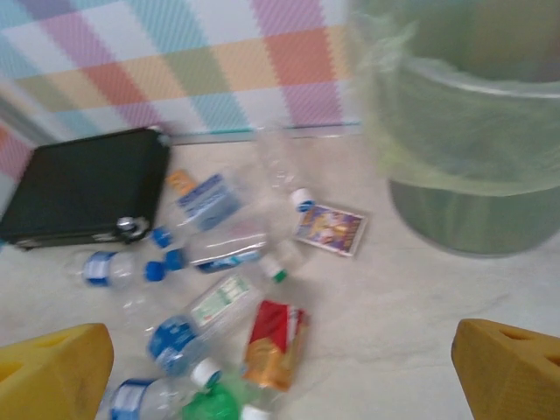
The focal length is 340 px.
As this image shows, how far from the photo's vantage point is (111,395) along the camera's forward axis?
0.465 meters

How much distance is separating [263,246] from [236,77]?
281 millimetres

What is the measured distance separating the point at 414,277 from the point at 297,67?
13.35 inches

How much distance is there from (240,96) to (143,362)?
17.19 inches

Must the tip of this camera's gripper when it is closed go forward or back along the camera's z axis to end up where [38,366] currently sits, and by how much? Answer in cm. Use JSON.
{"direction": "back", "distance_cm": 2.6}

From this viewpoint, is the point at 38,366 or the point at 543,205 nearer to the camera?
the point at 38,366

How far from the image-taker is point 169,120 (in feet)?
2.207

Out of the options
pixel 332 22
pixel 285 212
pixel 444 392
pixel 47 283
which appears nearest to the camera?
pixel 444 392

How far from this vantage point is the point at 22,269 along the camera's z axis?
0.632 m

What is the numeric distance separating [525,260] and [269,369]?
12.58 inches

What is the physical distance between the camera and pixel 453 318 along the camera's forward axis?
0.388m

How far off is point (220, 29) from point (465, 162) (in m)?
0.389

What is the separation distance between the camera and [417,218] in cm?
40.0

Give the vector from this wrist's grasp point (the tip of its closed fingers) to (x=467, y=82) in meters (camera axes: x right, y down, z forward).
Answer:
(0.107, -0.108, 0.100)

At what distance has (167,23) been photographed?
486 millimetres

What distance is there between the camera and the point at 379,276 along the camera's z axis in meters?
0.437

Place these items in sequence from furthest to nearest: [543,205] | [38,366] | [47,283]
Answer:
[47,283]
[543,205]
[38,366]

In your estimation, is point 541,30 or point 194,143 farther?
point 194,143

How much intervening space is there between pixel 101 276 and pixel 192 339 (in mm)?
190

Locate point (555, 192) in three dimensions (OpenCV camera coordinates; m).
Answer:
(0.218, -0.014, 0.266)

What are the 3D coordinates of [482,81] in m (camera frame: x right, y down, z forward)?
(0.115, -0.072, 0.190)

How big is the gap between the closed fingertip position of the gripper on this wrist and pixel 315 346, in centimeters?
35.3

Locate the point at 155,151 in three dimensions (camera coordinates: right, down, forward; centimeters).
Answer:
(-21.1, -10.4, 60.0)

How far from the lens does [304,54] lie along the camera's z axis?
0.491m

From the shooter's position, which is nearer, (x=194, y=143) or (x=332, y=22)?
(x=332, y=22)

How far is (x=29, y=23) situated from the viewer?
1.738ft

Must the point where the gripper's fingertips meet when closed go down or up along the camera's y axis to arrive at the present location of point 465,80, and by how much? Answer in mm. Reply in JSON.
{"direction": "up", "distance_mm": 109}
